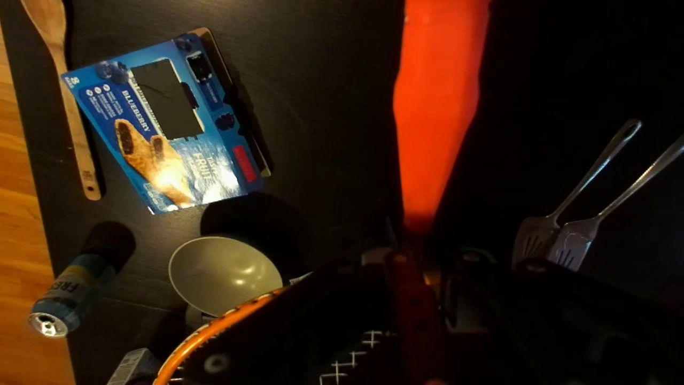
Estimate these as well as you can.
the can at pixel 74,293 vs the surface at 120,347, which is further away The surface at 120,347
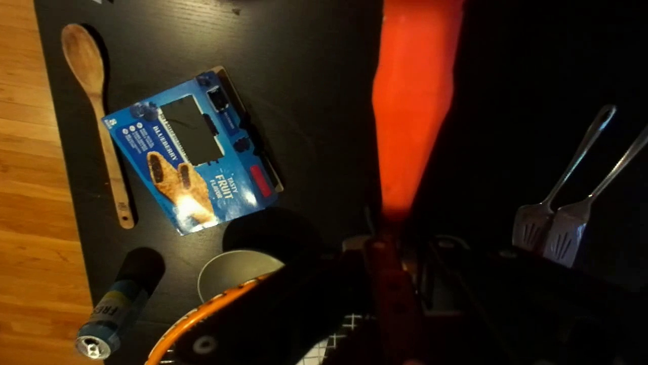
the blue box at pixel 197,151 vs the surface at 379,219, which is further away The blue box at pixel 197,151
